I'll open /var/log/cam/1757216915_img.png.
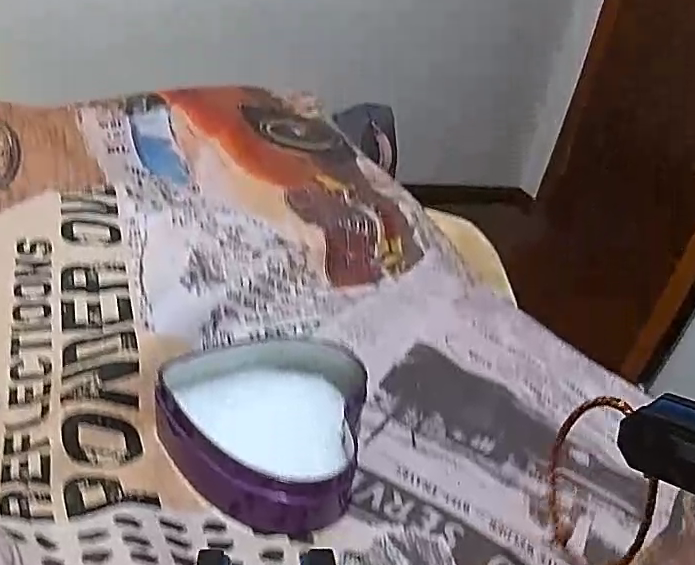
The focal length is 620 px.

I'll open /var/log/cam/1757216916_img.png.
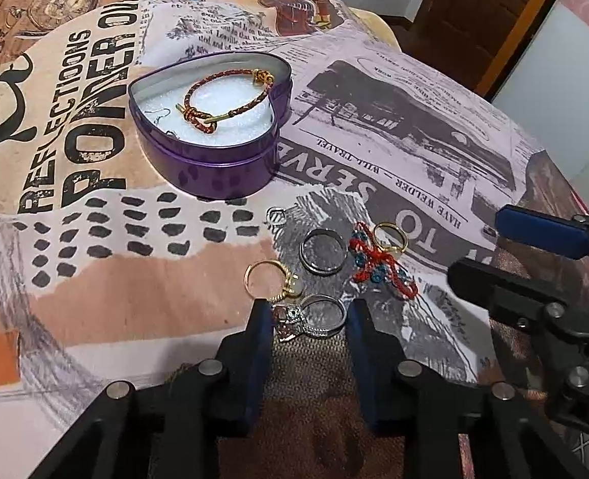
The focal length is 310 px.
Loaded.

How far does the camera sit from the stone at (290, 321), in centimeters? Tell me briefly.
Roughly 12.4 cm from the viewpoint.
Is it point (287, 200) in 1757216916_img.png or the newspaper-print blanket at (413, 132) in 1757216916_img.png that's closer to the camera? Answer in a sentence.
Point (287, 200) in 1757216916_img.png is nearer the lens.
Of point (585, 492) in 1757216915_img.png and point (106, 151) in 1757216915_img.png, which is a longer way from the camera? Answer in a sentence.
I think point (106, 151) in 1757216915_img.png.
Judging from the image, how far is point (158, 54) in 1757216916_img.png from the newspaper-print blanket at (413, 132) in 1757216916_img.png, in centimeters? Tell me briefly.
Just about 19.9 cm.
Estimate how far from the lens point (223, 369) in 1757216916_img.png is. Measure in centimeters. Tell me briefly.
7.9 cm, roughly.
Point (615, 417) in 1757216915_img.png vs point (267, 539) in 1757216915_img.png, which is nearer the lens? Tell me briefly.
Closer: point (267, 539) in 1757216915_img.png
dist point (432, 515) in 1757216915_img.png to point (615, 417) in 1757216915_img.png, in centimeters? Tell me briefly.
~17.4 cm
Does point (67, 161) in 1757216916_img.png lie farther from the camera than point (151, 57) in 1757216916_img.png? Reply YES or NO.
NO
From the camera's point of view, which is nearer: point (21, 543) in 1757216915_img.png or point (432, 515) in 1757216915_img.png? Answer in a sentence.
Point (21, 543) in 1757216915_img.png is nearer the lens.
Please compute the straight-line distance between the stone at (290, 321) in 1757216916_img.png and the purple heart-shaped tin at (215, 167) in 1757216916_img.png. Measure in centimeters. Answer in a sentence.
The distance is about 7.5 cm.
